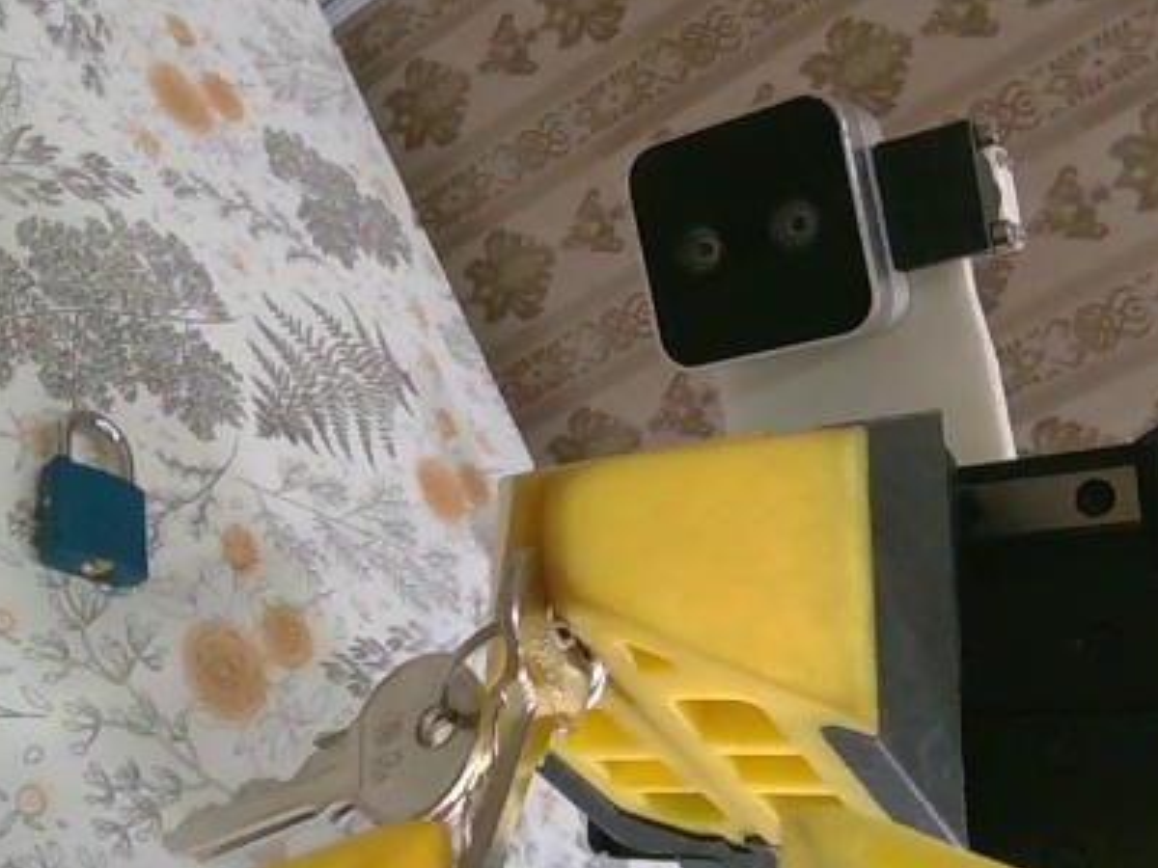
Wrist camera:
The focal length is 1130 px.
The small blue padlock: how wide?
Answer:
Around 34 millimeters across.
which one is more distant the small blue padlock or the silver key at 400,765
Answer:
I think the small blue padlock.
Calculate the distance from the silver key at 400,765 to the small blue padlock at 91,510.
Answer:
About 296 millimeters, straight-line.
